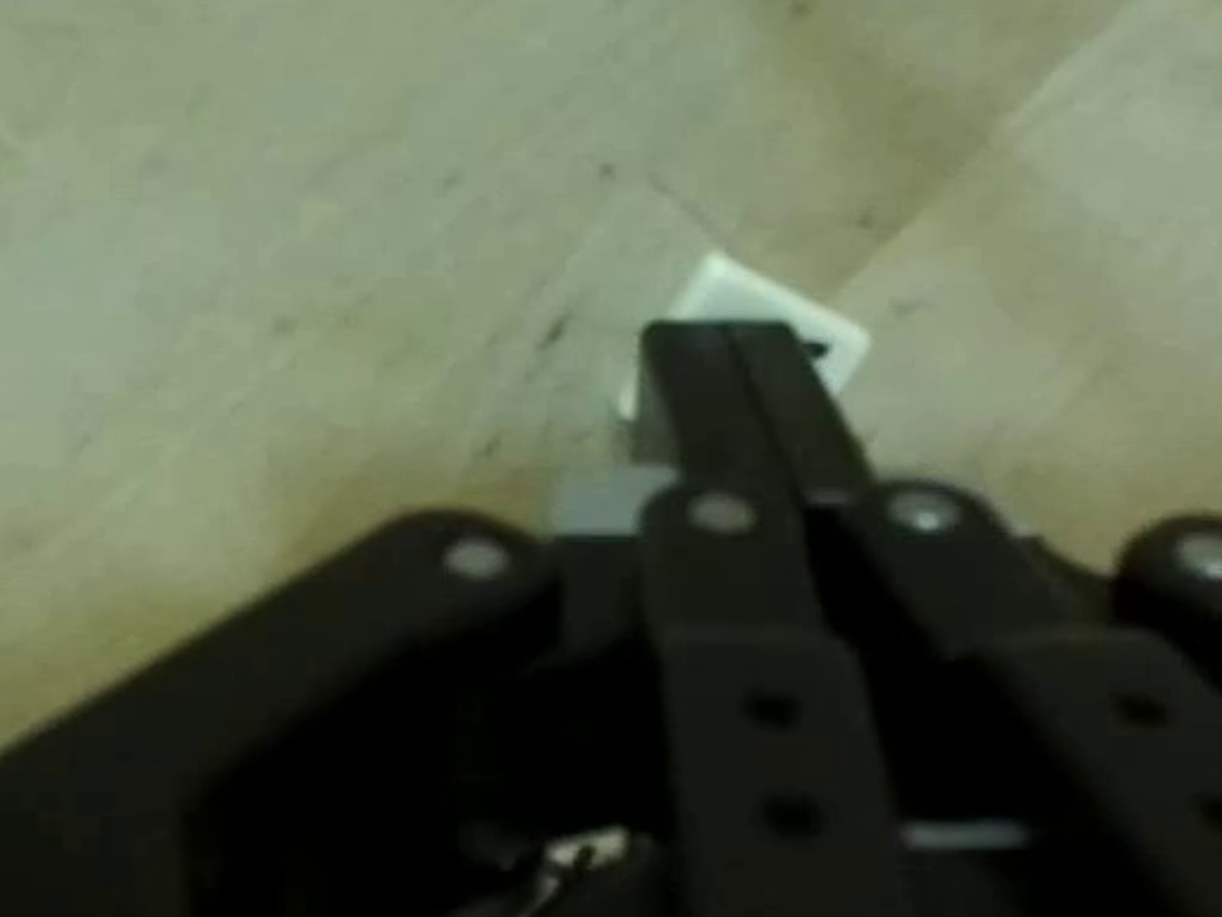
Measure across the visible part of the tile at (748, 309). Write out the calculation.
Physical size ≈ 2.0 cm
Edge pixels: (686, 281), (862, 361)
Size in the image = √((862 − 686)² + (361 − 281)²) = 193 px
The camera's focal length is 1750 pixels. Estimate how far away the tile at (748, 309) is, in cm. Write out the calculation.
Distance from the camera = focal length × physical size ÷ size in the image = 1750 × 2.0 ÷ 193 = 18.1 cm
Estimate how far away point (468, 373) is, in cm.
17.4
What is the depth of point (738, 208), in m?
0.170
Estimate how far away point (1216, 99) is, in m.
0.169
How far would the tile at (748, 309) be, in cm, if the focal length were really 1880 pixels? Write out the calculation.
Distance from the camera = focal length × physical size ÷ size in the image = 1880 × 2.0 ÷ 193 = 19.5 cm
